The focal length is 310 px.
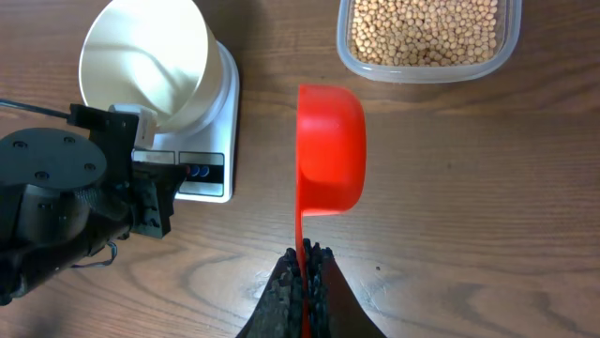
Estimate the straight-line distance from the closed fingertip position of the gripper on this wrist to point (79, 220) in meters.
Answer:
0.192

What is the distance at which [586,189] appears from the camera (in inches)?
11.76

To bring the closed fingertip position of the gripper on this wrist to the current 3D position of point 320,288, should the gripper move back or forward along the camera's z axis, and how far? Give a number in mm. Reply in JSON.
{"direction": "back", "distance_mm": 23}

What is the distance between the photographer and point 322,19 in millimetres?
385

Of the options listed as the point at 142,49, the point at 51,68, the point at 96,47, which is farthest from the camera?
the point at 51,68

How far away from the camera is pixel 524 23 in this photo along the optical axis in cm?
32.6

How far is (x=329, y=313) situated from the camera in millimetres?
61

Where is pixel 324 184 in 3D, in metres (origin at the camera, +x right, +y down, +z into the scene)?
(0.009, 0.006, 0.102)

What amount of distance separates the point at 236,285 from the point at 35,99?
465mm

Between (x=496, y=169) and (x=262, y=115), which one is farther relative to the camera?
(x=262, y=115)

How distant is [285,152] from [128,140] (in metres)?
0.174

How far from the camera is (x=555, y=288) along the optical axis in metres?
0.298

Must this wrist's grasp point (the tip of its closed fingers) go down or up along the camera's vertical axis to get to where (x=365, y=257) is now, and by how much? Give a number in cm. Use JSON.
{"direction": "down", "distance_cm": 6.9}

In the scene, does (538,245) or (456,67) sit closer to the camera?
(456,67)

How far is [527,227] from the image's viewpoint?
0.309 metres

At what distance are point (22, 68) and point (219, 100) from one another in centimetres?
41.6

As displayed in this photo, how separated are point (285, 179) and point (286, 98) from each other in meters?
0.104

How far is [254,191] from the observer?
0.389 metres

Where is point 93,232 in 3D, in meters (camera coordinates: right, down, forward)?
(-0.170, 0.054, 0.252)

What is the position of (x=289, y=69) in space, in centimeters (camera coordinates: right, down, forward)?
(-1.0, -12.6, 39.1)

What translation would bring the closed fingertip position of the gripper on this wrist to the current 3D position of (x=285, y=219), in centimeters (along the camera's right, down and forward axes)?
(-1.4, 2.9, 28.1)

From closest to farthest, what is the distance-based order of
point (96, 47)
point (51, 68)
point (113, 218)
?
point (113, 218), point (96, 47), point (51, 68)

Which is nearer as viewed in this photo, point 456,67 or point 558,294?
point 456,67

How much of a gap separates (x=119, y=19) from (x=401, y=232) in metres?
0.411

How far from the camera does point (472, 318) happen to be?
0.314 meters

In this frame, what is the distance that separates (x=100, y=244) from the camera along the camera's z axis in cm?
26.0

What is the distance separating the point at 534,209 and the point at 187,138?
40.5cm
